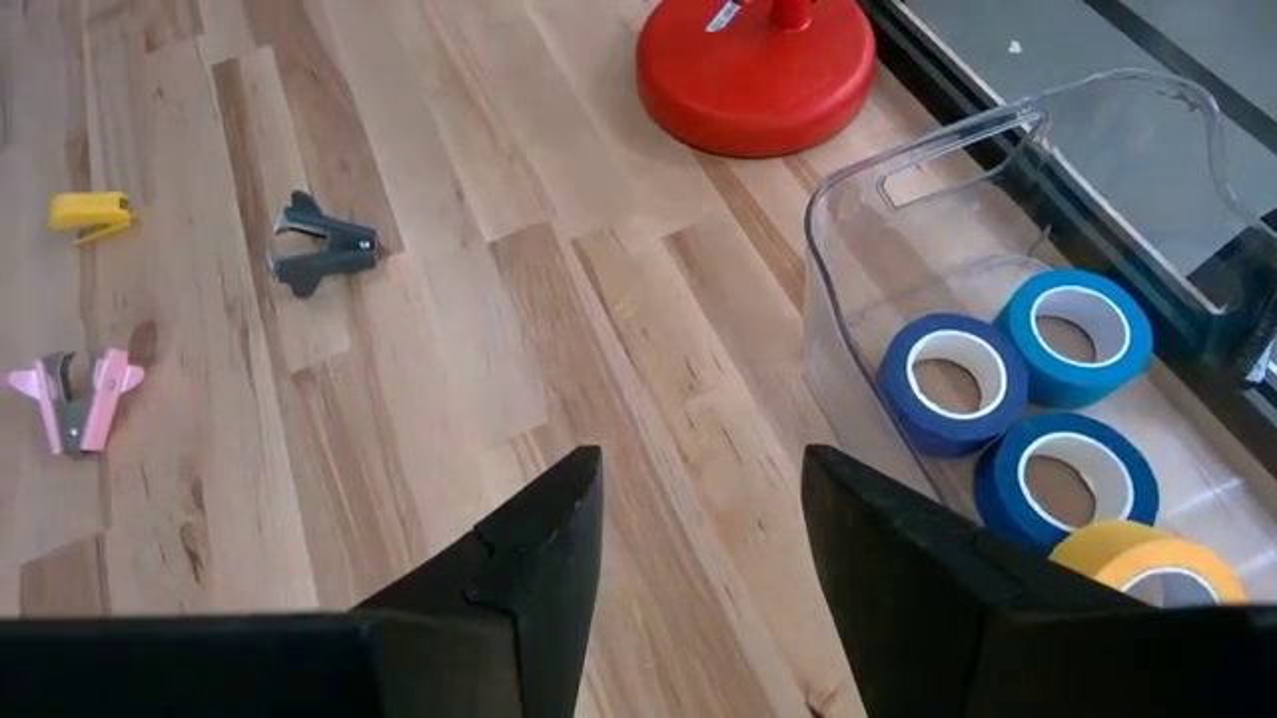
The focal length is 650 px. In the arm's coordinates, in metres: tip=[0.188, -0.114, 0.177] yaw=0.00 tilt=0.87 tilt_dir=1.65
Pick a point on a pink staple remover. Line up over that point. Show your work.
Pink staple remover: at (76, 417)
Spot straight below the gripper: (714, 617)
Error right in the image: about -0.321 m
Error up in the image: about 0.094 m
Image right, in the arm's axes = (cos(yaw), sin(yaw)) = (cos(0.00), sin(0.00)) = (1.000, 0.000)
Image up, in the arm's axes = (-sin(yaw), cos(yaw)) = (0.000, 1.000)
Move = error right * image right + error up * image up = -0.321 * (1.000, 0.000) + 0.094 * (0.000, 1.000) = (-0.321, 0.094) m
Goal = tip + move = (0.188, -0.114) + (-0.321, 0.094) = (-0.133, -0.020) m
Distance to move = sqrt((-0.321)^2 + 0.094^2) = 0.334 m
Lined up before the move (within 0.02 m)? 0.334 >= 0.02, so no
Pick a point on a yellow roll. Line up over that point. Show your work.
Yellow roll: at (1120, 551)
Spot straight below the gripper: (714, 617)
Error right in the image: about 0.142 m
Error up in the image: about 0.014 m
Image right, in the arm's axes = (cos(yaw), sin(yaw)) = (cos(0.00), sin(0.00)) = (1.000, 0.000)
Image up, in the arm's axes = (-sin(yaw), cos(yaw)) = (0.000, 1.000)
Move = error right * image right + error up * image up = 0.142 * (1.000, 0.000) + 0.014 * (0.000, 1.000) = (0.142, 0.014) m
Goal = tip + move = (0.188, -0.114) + (0.142, 0.014) = (0.330, -0.100) m
Distance to move = sqrt(0.142^2 + 0.014^2) = 0.143 m
Lined up before the move (within 0.02 m)? 0.143 >= 0.02, so no
